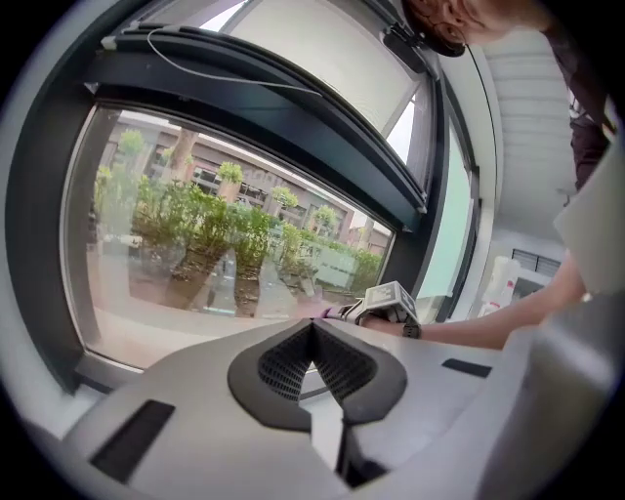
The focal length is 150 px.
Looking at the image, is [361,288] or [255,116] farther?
[361,288]

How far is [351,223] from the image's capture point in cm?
38.0

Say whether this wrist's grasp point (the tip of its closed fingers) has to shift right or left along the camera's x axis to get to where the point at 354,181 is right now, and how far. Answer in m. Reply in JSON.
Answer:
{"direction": "right", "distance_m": 0.071}

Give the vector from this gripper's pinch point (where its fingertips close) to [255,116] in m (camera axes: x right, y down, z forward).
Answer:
(-0.082, -0.227, 0.038)

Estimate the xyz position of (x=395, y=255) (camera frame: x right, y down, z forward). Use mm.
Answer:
(276, 23, 445)

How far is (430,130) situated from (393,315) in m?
0.610

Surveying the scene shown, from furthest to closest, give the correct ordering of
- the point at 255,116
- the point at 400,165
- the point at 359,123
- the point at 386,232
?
the point at 386,232 > the point at 400,165 > the point at 359,123 > the point at 255,116

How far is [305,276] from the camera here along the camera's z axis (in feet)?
1.167

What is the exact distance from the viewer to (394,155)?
0.263 metres

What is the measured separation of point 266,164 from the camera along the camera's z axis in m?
0.256

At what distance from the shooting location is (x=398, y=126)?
49.0 centimetres

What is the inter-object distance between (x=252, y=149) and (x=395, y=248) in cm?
47.7

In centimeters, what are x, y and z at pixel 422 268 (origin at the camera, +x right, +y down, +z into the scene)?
(33.0, 5.9, 37.9)

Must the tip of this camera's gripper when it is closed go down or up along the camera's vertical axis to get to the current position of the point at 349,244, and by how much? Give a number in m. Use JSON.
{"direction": "up", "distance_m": 0.064}

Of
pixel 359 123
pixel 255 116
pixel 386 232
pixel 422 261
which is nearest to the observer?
pixel 255 116

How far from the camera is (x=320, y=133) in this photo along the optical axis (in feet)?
0.633

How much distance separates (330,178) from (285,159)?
0.292ft

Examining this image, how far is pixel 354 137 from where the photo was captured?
208 millimetres

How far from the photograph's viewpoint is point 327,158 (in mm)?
212

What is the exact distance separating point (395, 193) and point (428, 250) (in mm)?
210

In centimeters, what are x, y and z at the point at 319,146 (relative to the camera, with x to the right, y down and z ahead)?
(1.3, -15.6, 20.0)

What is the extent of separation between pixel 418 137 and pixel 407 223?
0.368 meters

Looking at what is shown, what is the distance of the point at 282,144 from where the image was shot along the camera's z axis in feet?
0.628

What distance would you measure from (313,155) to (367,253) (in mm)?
328

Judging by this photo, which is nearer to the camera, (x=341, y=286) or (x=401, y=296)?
(x=401, y=296)

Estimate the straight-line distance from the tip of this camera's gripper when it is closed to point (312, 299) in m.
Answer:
0.280

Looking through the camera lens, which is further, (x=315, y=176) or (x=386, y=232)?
(x=386, y=232)
